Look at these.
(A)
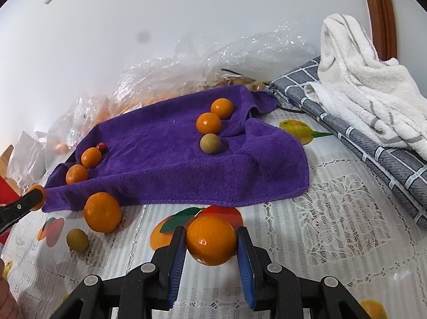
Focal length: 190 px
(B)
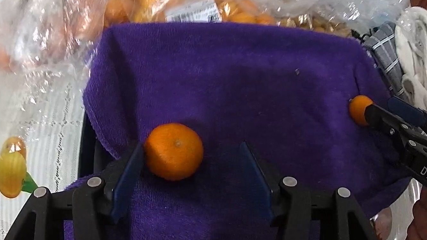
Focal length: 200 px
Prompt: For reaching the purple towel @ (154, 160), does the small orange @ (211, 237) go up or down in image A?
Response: up

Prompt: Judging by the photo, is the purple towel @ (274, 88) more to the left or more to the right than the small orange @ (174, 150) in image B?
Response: right

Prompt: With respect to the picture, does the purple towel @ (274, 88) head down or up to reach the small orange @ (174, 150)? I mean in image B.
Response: down

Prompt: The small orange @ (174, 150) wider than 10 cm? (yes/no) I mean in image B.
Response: no

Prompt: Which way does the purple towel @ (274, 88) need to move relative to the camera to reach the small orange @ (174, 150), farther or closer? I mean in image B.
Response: closer

